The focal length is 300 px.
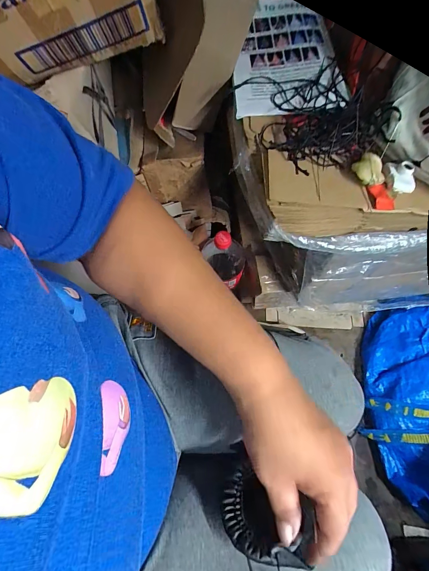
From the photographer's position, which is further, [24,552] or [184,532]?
[184,532]

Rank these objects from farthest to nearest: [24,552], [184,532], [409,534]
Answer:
[409,534] → [184,532] → [24,552]

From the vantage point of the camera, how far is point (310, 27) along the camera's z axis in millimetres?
471

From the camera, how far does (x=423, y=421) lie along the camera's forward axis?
635 mm

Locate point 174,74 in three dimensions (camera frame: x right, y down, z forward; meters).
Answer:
(-0.067, -0.355, 0.504)

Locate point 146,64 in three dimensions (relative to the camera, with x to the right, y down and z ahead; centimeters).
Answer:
(-10.8, -35.3, 48.0)

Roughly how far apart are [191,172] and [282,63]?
0.210 meters

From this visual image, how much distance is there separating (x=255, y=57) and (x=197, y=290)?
418 mm

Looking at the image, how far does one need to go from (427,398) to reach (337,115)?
599 millimetres

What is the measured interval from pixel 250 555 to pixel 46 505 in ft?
0.632

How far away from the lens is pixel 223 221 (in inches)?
25.65

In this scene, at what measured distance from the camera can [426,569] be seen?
55.8cm

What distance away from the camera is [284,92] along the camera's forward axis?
0.422 metres

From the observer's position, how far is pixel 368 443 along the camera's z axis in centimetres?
66.8

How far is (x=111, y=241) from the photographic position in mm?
223

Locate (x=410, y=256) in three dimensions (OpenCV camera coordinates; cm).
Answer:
(28.3, -4.2, 43.3)

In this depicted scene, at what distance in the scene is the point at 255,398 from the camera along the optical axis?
0.695ft

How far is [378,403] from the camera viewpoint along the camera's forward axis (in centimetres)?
67.3

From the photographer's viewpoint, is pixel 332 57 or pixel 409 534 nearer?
pixel 332 57

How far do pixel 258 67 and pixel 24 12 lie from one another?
11.78 inches

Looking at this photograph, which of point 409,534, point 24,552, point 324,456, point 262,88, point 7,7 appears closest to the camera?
point 24,552

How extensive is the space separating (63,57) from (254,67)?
0.858 ft

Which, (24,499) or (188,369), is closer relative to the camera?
(24,499)
